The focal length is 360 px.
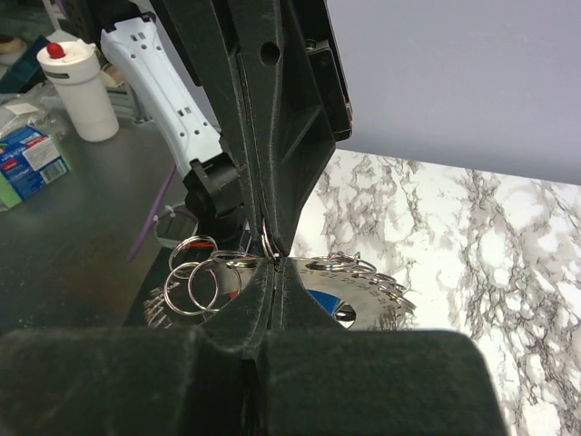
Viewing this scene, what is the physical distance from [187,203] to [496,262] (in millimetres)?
474

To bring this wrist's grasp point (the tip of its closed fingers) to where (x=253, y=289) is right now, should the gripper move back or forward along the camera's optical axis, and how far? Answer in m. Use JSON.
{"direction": "back", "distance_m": 0.042}

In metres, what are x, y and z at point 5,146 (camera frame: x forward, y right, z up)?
(0.559, -0.456, 0.116)

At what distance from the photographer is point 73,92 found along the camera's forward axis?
23.88 inches

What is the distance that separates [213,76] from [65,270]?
1.576 ft

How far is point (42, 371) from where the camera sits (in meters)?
0.03

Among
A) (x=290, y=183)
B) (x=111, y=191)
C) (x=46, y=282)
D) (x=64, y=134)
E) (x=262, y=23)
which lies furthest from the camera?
(x=64, y=134)

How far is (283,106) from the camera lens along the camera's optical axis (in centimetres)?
16.6

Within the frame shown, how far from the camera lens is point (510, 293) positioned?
51.7 centimetres

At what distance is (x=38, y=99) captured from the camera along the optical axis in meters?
0.77

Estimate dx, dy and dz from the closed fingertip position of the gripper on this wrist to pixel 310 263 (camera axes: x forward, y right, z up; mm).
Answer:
(17, 14, -1)

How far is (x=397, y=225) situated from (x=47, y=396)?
595 millimetres

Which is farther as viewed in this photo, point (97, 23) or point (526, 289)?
point (526, 289)

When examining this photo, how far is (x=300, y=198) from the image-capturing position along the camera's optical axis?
0.17 m

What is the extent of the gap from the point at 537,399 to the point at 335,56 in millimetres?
475

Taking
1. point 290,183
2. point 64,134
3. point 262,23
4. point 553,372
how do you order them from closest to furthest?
1. point 262,23
2. point 290,183
3. point 553,372
4. point 64,134

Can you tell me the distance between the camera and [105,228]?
558 mm

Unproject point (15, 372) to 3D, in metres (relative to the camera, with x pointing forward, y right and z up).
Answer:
(0.032, -0.025, -0.014)

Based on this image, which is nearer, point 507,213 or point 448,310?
point 448,310

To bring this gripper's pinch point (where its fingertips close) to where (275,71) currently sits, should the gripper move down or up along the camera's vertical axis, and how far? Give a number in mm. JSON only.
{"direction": "up", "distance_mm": 80}

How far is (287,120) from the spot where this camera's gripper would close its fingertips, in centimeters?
7.0

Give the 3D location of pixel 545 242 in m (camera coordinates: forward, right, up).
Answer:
(0.584, 0.418, -0.037)

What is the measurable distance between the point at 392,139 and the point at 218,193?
42.4cm

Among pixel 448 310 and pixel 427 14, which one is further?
pixel 427 14

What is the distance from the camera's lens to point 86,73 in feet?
1.95

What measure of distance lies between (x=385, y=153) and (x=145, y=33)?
1.632 ft

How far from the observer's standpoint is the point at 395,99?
2.154 ft
